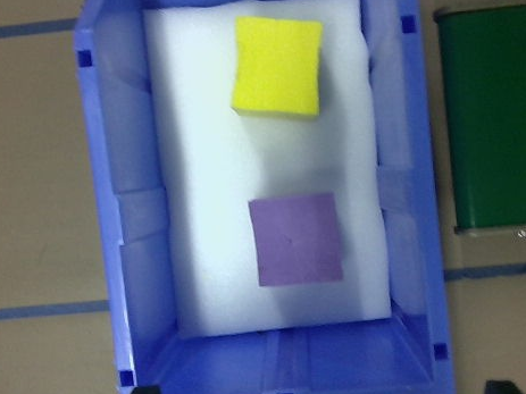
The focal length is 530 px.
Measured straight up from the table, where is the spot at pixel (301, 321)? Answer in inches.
1.4 inches.
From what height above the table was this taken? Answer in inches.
17.7 inches.
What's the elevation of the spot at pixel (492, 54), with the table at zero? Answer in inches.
2.8 inches.
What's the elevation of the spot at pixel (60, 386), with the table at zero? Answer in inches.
0.0 inches.
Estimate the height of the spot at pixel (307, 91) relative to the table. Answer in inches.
3.7 inches.
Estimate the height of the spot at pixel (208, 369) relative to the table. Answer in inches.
3.6 inches.
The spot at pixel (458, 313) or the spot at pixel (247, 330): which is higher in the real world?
The spot at pixel (247, 330).
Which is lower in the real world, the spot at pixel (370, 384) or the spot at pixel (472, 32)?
The spot at pixel (472, 32).
